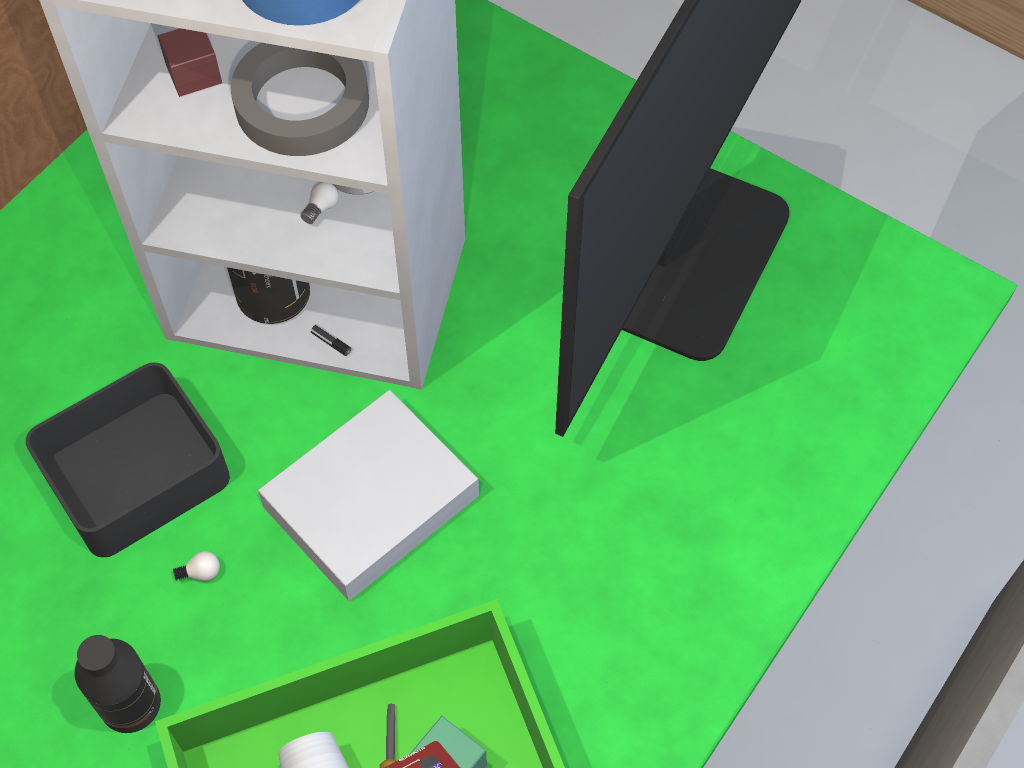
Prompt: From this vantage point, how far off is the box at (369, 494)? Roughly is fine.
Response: 142 cm

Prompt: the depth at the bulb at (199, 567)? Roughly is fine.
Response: 140 cm

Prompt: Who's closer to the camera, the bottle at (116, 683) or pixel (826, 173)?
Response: The bottle at (116, 683)

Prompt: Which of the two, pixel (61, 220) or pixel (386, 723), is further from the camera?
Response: Pixel (61, 220)

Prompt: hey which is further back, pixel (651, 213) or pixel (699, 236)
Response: Pixel (699, 236)

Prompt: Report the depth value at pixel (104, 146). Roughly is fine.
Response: 128 cm

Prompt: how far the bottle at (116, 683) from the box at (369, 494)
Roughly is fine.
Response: 28 cm

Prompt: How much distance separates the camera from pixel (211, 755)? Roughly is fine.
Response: 134 cm

